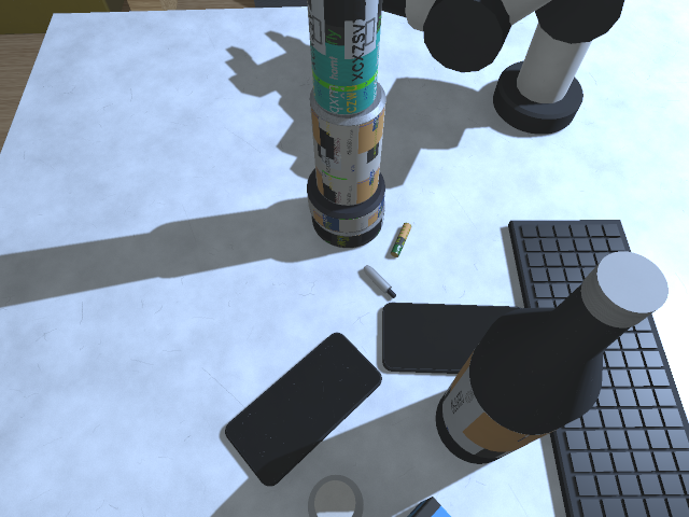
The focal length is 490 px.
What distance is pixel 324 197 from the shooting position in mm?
520

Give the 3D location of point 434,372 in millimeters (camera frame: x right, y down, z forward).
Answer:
(90, 114, 494)

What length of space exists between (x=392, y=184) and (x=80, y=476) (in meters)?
0.449

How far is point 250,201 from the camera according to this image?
0.604 metres

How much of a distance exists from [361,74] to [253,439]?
1.096 feet

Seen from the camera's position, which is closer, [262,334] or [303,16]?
[262,334]

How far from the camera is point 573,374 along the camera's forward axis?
0.874 ft

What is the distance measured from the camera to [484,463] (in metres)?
0.455

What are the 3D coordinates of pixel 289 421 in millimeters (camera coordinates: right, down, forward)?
(-53, 155, 468)

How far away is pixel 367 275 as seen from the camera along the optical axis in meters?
0.546

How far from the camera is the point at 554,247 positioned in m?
0.551

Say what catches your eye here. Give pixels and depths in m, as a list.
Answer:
- can (348, 151): 0.438 m
- phone (434, 335): 0.509 m
- plug (379, 281): 0.538 m
- bottle (545, 362): 0.270 m

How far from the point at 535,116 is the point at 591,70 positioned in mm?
175

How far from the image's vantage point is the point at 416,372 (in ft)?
1.629

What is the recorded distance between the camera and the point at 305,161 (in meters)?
0.635

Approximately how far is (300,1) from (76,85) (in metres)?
1.379

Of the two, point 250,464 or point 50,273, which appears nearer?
point 250,464

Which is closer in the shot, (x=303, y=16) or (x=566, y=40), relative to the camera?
(x=566, y=40)
